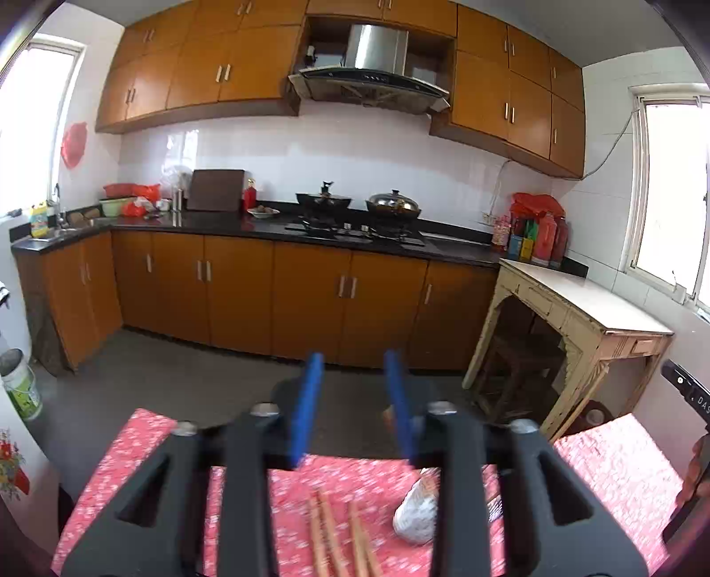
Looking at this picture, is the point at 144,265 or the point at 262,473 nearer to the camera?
the point at 262,473

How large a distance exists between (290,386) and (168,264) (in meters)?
1.521

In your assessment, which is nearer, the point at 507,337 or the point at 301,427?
the point at 301,427

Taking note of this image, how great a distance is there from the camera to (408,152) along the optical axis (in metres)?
1.611

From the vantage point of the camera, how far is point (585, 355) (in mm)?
618

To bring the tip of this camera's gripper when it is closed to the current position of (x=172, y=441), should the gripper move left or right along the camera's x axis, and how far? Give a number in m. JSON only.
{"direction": "left", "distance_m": 0.055}

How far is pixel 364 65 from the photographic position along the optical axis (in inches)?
44.70

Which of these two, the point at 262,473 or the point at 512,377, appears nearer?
the point at 262,473

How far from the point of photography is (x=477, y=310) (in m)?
1.393

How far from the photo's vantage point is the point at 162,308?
1339mm

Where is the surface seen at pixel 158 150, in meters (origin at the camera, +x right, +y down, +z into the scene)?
(-1.503, -1.062, 1.501)

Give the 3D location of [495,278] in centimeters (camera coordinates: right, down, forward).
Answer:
(75.6, -5.6, 132.9)

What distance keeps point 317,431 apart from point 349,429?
0.473ft

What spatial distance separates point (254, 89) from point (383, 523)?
172.7 centimetres

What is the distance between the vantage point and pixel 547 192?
1.695m

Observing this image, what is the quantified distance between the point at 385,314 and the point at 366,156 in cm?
101.3

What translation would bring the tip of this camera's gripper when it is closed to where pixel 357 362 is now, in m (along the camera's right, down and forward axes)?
(0.019, 0.381, 1.370)

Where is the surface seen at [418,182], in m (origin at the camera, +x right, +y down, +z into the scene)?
(0.423, -0.702, 1.681)

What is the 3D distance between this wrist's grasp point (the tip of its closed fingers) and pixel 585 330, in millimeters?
901

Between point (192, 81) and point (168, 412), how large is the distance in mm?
1792

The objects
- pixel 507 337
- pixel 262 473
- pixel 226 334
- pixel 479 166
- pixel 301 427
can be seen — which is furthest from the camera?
pixel 479 166

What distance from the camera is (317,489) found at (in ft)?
0.992

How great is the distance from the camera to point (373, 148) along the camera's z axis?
1600mm

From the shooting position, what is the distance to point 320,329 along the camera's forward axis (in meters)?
1.408

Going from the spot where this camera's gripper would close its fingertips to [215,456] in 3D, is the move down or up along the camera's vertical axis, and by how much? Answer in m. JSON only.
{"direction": "down", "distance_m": 0.019}

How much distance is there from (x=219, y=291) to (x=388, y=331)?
2.997 ft

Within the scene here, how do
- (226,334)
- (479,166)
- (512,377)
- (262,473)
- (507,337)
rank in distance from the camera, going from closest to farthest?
(262,473), (512,377), (507,337), (226,334), (479,166)
